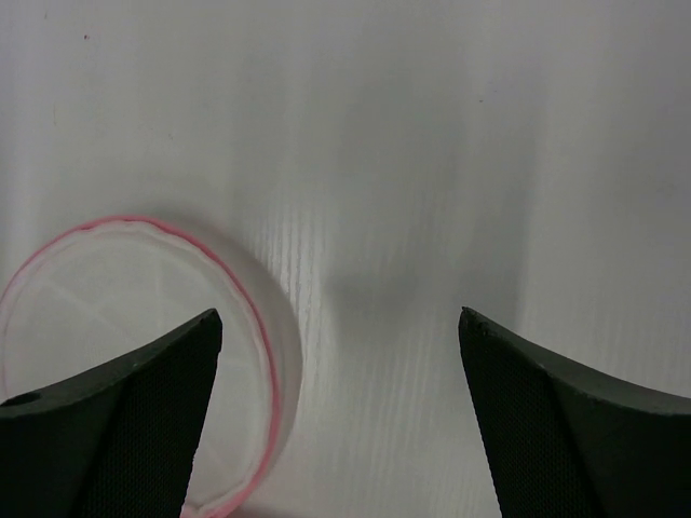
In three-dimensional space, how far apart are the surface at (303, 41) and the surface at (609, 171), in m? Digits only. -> 0.151
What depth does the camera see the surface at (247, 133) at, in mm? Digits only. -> 211
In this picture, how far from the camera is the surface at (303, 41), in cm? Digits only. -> 20.3
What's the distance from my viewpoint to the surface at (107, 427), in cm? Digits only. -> 7.8
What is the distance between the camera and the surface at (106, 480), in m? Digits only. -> 0.077
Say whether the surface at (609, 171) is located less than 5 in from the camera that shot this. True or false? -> false
